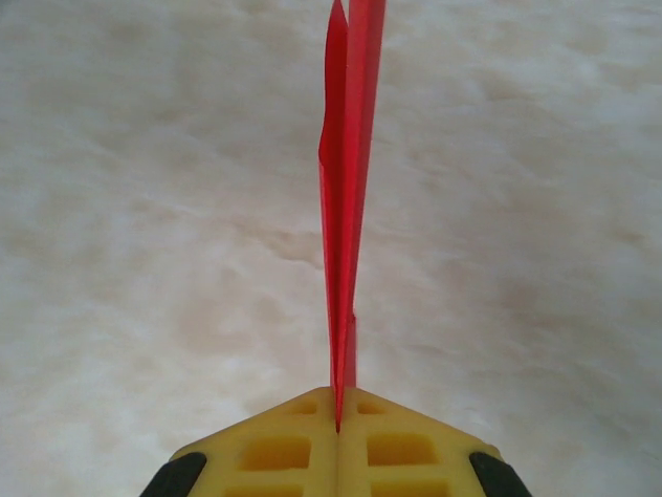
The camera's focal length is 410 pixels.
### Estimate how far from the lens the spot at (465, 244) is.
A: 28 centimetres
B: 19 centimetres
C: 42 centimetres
A: 28 centimetres

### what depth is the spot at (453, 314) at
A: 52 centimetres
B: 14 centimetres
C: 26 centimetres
C: 26 centimetres

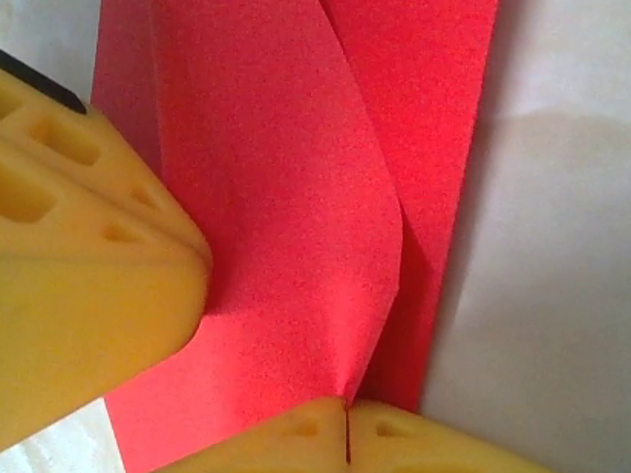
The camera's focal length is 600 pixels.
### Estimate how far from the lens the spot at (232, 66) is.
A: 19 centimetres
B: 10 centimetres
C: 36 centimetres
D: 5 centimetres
B: 10 centimetres

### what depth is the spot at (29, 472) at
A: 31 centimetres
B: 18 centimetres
B: 18 centimetres

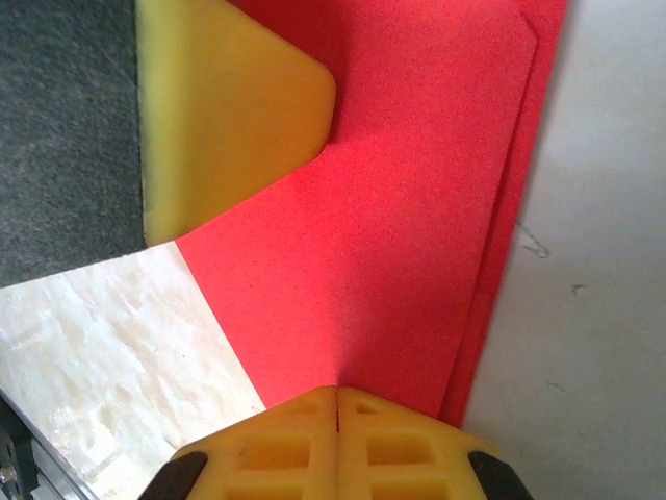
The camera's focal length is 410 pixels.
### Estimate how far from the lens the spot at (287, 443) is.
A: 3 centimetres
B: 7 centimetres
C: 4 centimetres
B: 7 centimetres

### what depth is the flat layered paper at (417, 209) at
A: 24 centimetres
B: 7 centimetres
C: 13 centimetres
B: 7 centimetres

